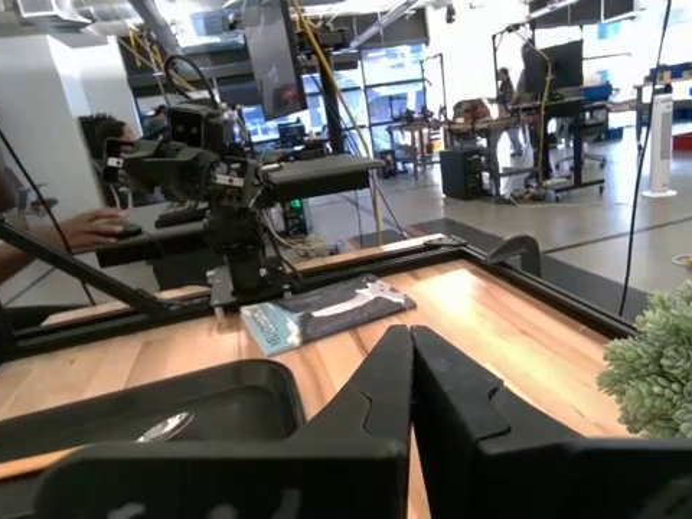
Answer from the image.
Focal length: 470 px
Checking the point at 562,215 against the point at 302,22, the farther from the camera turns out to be the point at 562,215.
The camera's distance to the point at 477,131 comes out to 16.1 feet.
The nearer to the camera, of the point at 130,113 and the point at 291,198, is the point at 291,198.
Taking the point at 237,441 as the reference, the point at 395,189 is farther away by 17.1 feet.
